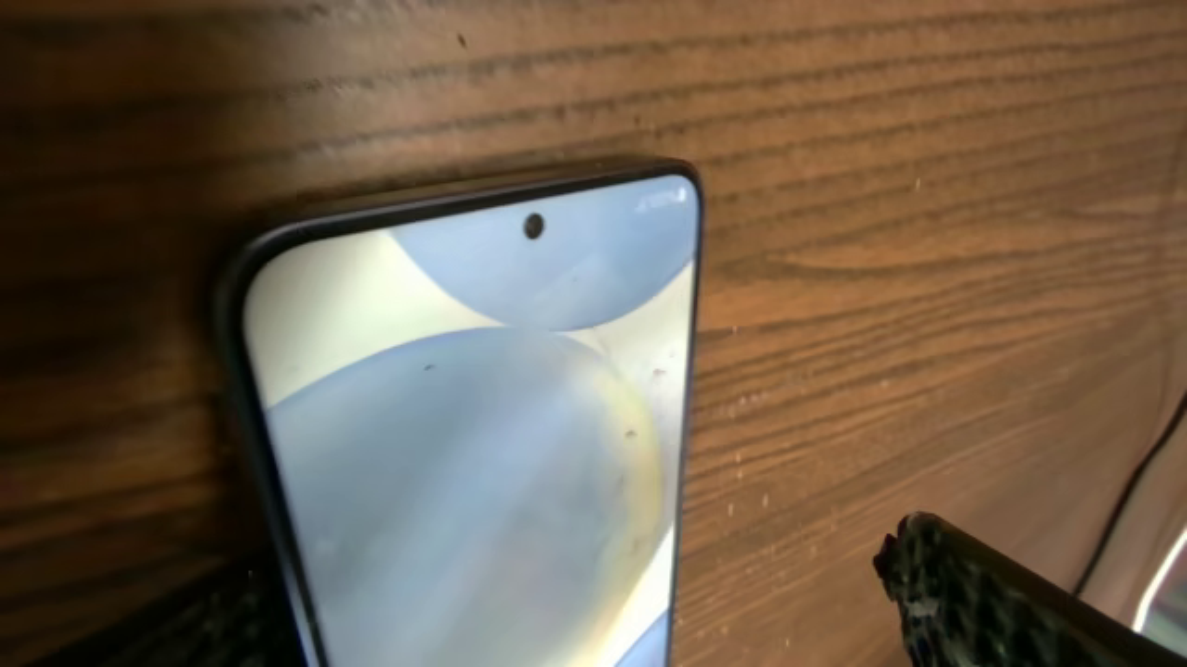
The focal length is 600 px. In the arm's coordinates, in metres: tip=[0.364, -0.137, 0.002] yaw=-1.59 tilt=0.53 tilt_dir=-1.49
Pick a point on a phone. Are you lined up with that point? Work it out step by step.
Phone: at (455, 321)
Spot straight below the gripper: (559, 509)
Gap right in the image ≈ -0.015 m
Gap up in the image ≈ 0.038 m
Image right, in the arm's axes = (cos(yaw), sin(yaw)) = (cos(-1.59), sin(-1.59)) = (-0.019, -1.000)
Image up, in the arm's axes = (-sin(yaw), cos(yaw)) = (1.000, -0.019)
Move = gap right · image right + gap up · image up = -0.015 · (-0.019, -1.000) + 0.038 · (1.000, -0.019) = (0.038, 0.014) m
Target = tip + move = (0.364, -0.137) + (0.038, 0.014) = (0.402, -0.123) m
Distance to move = √(0.038² + 0.014²) = 0.040 m
Lined up (within 0.02 m)? 0.040 ≥ 0.02, so no
